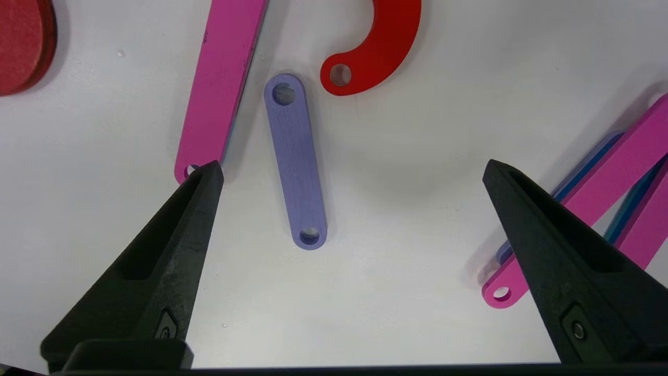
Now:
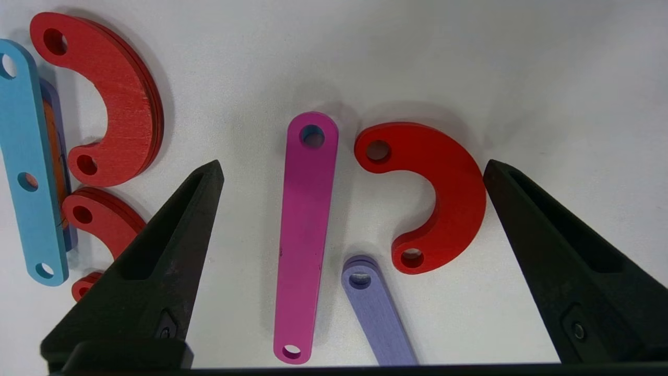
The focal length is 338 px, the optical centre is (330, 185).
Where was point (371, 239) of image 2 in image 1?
[302, 57]
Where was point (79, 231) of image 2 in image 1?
out of view
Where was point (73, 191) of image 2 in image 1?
out of view
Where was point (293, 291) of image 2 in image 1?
[210, 93]
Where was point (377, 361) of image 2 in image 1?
[284, 209]
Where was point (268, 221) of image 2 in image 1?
[197, 13]
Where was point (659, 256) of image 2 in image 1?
[549, 118]
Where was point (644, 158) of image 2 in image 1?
[553, 13]
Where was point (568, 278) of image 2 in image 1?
on the gripper
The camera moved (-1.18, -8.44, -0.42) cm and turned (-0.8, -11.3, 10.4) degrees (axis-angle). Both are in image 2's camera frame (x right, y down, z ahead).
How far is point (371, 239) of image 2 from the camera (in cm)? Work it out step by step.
In image 1: (302, 57)
Lens distortion: small
Without the rotation = (302, 57) rotated by (0.8, 11.3, -10.4) degrees = (345, 53)
Disparity in y = 53 − 239 = -186 px
Pixels from centre = 53 − 185 = -132 px
Depth = (focal length × move down − pixels from centre × move ahead) ÷ disparity = (338 × (-8.44) − (-132) × (-0.42)) ÷ (-186) = (-2852.72 − 55.44) ÷ (-186) = -2908.16 ÷ (-186) = 15.6 cm
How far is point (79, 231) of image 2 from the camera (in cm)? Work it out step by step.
In image 1: out of view, so can't triangulate
Depth ≈ 17.5 cm
